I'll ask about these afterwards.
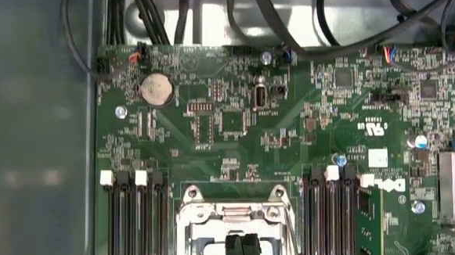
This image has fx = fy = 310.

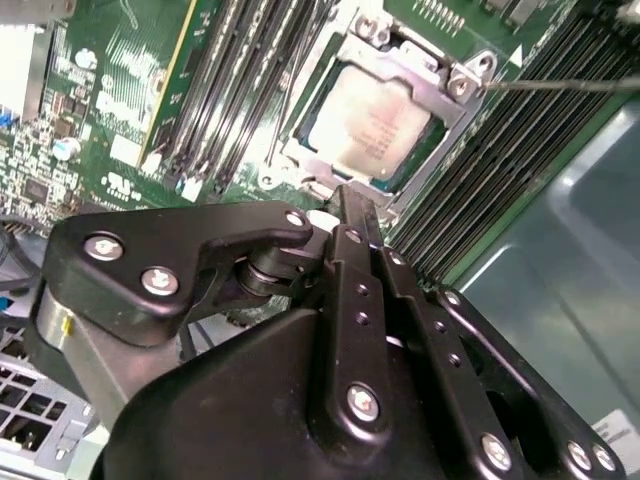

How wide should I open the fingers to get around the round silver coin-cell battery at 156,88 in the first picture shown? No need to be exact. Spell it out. Two centimetres.
